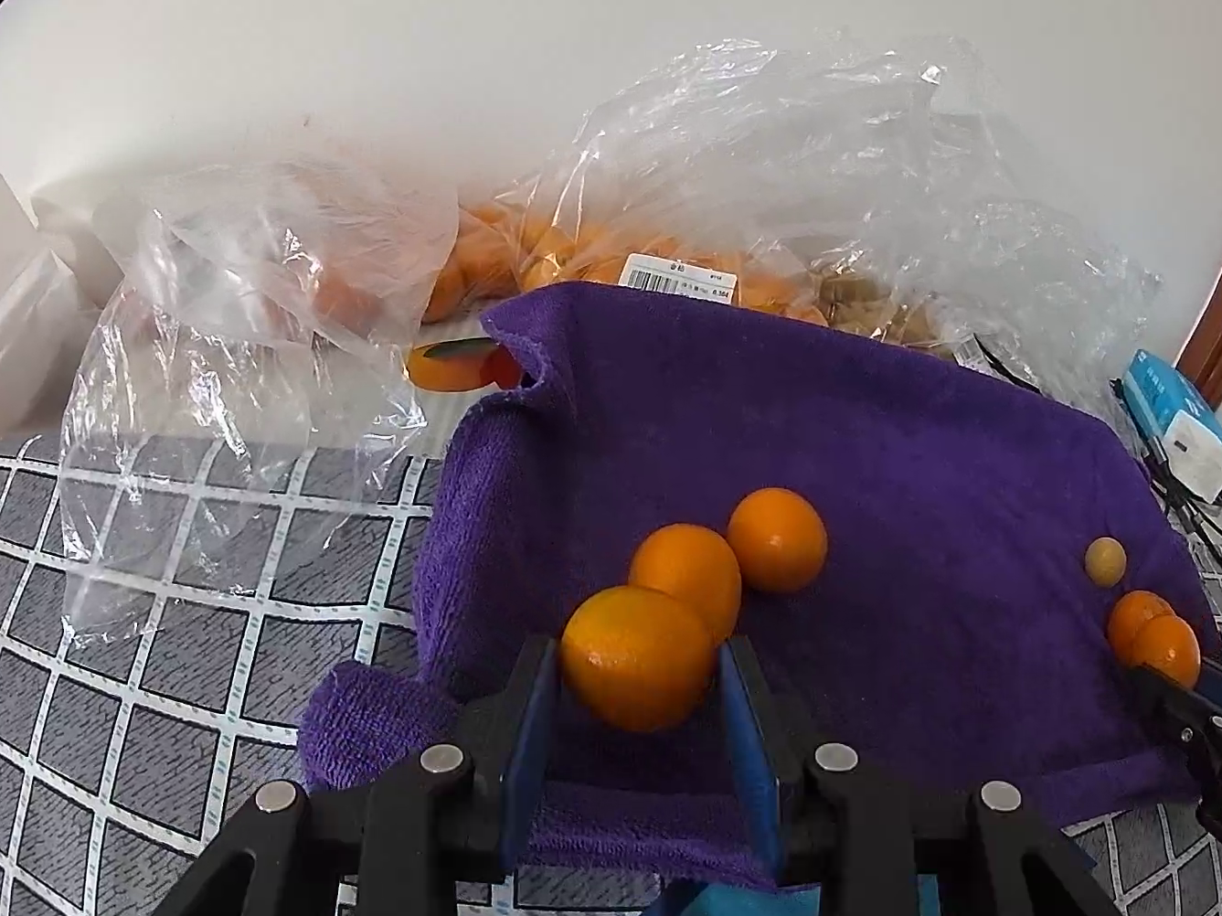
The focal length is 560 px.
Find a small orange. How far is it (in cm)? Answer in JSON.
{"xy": [774, 531], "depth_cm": 16.1}
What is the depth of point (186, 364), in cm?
16.5
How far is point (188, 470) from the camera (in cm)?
16.1
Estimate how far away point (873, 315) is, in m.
0.275
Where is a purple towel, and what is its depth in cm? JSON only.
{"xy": [947, 647], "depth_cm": 17.0}
